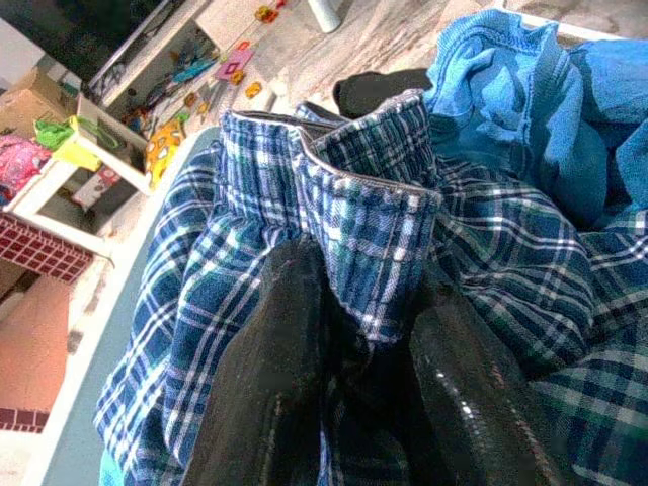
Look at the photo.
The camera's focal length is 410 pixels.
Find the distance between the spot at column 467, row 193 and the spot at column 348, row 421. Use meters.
I'd say 0.097 m.
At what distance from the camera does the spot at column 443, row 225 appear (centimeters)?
Roughly 12.6 cm.
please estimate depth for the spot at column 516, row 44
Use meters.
Around 0.189 m.
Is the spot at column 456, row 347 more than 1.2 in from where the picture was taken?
yep
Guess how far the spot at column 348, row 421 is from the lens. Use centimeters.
I'd say 7.9 cm.
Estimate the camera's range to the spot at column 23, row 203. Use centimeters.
149.1 cm, roughly.
